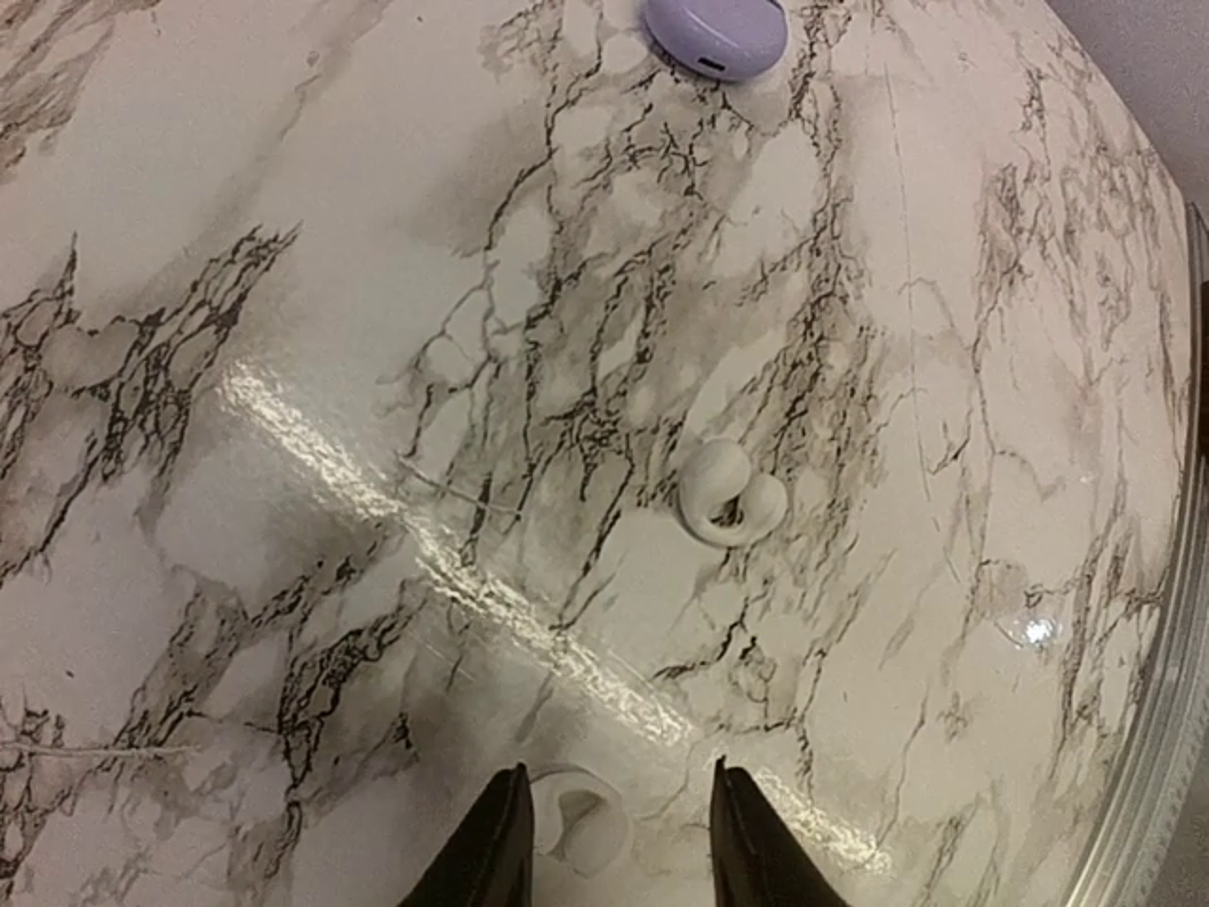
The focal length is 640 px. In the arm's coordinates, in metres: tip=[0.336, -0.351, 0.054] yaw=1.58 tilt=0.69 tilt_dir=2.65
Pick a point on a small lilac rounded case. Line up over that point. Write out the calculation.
Small lilac rounded case: pixel (728, 38)
Spot straight below the gripper: (551, 738)
Error right in the picture: about 0.048 m
Error up in the picture: about 0.192 m
Picture right, in the arm's axes = (cos(yaw), sin(yaw)) = (cos(1.58), sin(1.58)) = (-0.009, 1.000)
Picture up, in the arm's axes = (-sin(yaw), cos(yaw)) = (-1.000, -0.009)
Move = error right * picture right + error up * picture up = 0.048 * (-0.009, 1.000) + 0.192 * (-1.000, -0.009) = (-0.192, 0.046) m
Target = tip + move = (0.336, -0.351) + (-0.192, 0.046) = (0.144, -0.305) m
Distance to move = sqrt((-0.192)^2 + 0.046^2) = 0.197 m
Lined up before the move (within 0.02 m)? 0.197 >= 0.02, so no
